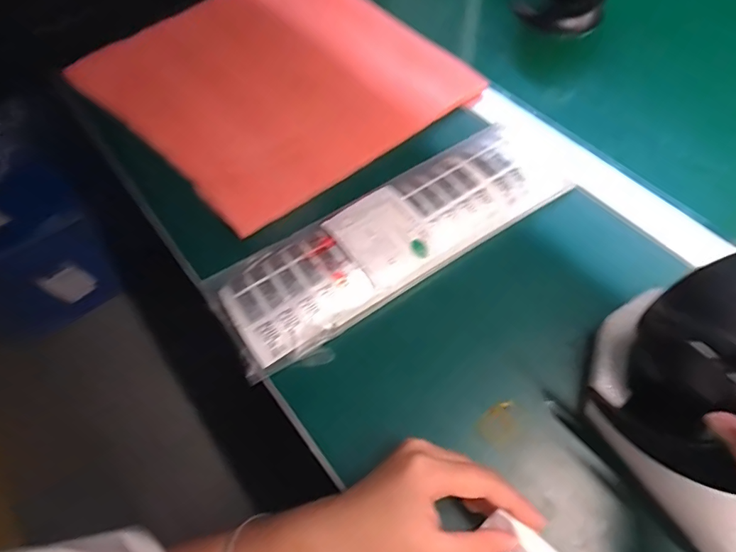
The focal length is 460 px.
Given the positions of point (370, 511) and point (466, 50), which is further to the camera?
point (466, 50)

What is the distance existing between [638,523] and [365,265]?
0.285m

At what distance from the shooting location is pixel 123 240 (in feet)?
3.916

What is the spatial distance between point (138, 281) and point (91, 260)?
0.152m

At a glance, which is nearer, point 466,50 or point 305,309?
point 305,309

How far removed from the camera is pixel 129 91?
0.746m

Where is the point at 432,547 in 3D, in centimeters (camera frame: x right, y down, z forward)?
(3.9, 16.1, 27.1)

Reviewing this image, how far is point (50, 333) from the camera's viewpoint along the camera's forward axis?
4.257ft

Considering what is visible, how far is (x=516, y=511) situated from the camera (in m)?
0.265

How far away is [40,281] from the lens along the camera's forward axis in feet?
3.797

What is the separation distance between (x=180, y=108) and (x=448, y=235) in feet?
2.196

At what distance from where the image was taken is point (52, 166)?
38.39 inches

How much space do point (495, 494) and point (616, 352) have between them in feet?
0.466

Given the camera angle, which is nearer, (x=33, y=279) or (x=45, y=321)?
(x=33, y=279)

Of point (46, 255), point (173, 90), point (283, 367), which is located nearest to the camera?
point (283, 367)

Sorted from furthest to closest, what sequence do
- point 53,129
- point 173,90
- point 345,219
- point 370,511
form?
point 53,129 → point 173,90 → point 345,219 → point 370,511

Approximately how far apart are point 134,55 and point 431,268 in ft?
1.802

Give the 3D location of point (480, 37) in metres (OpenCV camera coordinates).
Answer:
(0.301, -0.629, 1.187)

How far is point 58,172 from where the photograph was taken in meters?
0.989

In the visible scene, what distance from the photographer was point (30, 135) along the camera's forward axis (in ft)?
2.996

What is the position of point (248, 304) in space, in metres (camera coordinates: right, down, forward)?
(-0.098, 0.024, 0.399)

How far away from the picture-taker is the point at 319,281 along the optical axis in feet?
1.321

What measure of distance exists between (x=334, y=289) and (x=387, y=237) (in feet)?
0.219
